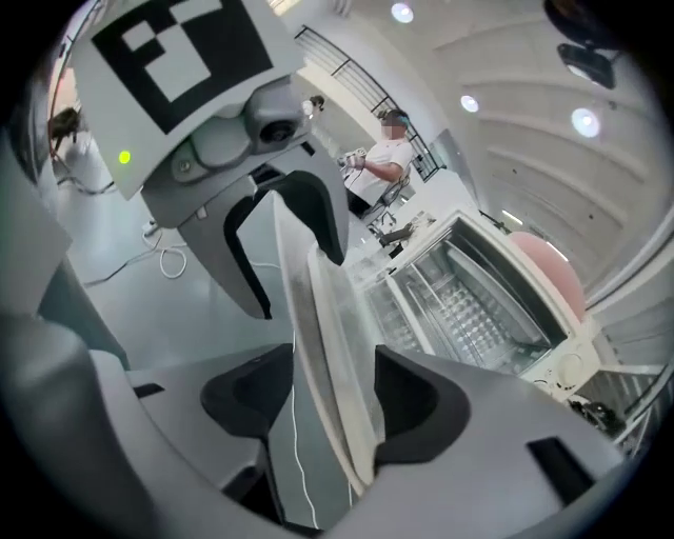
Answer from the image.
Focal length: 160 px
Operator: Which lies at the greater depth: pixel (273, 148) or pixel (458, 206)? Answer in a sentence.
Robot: Of pixel (273, 148) and pixel (458, 206), the more distant from the viewpoint is pixel (458, 206).
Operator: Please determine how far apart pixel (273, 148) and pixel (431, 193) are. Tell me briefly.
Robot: Pixel (273, 148) and pixel (431, 193) are 231.8 inches apart.
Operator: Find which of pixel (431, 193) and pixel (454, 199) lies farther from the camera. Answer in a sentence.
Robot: From the camera's viewpoint, the farther of pixel (431, 193) and pixel (454, 199) is pixel (431, 193).
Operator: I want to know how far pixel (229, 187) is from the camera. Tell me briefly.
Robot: The distance from the camera to pixel (229, 187) is 3.5 inches.
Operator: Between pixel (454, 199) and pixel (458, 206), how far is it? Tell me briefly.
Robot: Pixel (458, 206) and pixel (454, 199) sit about 196.7 inches from each other.
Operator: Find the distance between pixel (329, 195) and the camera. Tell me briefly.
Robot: Pixel (329, 195) lies at roughly 5.0 inches from the camera.
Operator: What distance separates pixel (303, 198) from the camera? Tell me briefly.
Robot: Judging by eye, pixel (303, 198) is 5.4 inches from the camera.
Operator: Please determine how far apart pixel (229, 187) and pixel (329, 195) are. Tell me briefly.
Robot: distance from pixel (229, 187) to pixel (329, 195) is roughly 3.0 inches
